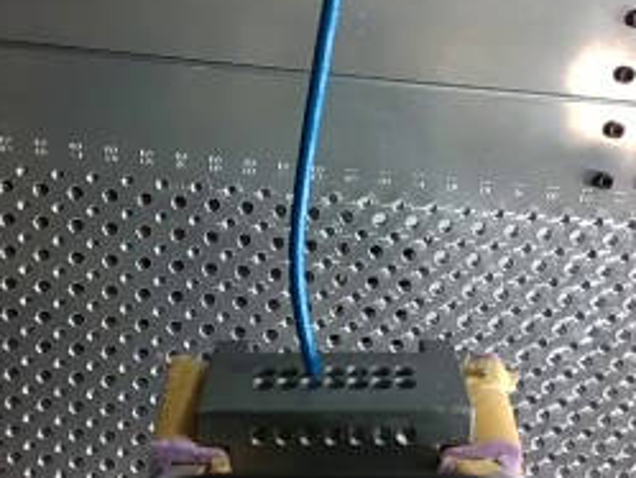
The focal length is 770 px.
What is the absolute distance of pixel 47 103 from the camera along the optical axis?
1.453 feet

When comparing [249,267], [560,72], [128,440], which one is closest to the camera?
[560,72]

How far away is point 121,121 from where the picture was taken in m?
0.445

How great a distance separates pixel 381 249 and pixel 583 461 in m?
0.202

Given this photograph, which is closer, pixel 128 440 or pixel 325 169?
pixel 325 169

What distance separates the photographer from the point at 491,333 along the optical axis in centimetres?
48.0

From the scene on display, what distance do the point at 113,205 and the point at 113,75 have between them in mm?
75

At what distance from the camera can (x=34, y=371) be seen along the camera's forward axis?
487 mm

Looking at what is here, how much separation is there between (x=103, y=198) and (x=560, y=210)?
0.272 m

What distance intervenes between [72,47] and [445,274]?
9.94 inches

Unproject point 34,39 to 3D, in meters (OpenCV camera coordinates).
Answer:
(-0.156, -0.110, 0.433)

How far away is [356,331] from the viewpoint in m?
0.480

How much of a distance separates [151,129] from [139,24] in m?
0.057

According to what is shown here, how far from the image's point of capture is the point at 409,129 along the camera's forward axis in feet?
1.465

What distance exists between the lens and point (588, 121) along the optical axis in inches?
17.52

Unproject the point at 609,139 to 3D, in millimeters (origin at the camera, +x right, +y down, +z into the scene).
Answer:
(169, -58, 448)

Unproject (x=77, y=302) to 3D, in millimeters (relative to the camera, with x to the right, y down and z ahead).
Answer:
(-148, 39, 474)

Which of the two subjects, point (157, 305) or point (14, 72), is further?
point (157, 305)

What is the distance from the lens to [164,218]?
1.521ft

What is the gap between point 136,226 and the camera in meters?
0.462

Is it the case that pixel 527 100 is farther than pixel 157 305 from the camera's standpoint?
No

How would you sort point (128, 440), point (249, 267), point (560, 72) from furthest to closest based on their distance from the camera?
1. point (128, 440)
2. point (249, 267)
3. point (560, 72)
